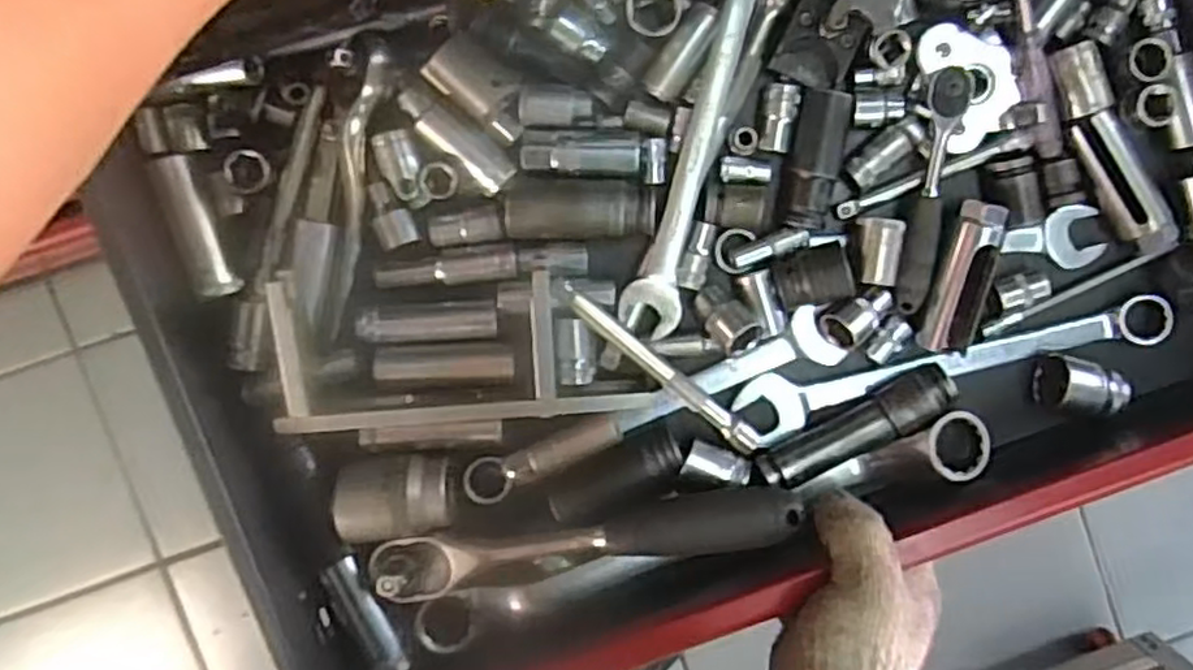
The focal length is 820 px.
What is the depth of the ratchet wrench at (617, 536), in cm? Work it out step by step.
Opposite edges: (368, 577), (804, 509)
Physical span across the view ~ 24.7 cm
Span in the image = sqrt((804 - 368)**2 + (577 - 509)**2) = 441 px
Depth = focal length * physical span / span in the image = 820 * 24.7 / 441 = 45.9 cm
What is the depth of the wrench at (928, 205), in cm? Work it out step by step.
Opposite edges: (953, 66), (918, 313)
Physical span across the view ~ 14.4 cm
Span in the image = sqrt((953 - 918)**2 + (313 - 66)**2) = 249 px
Depth = focal length * physical span / span in the image = 820 * 14.4 / 249 = 47.4 cm
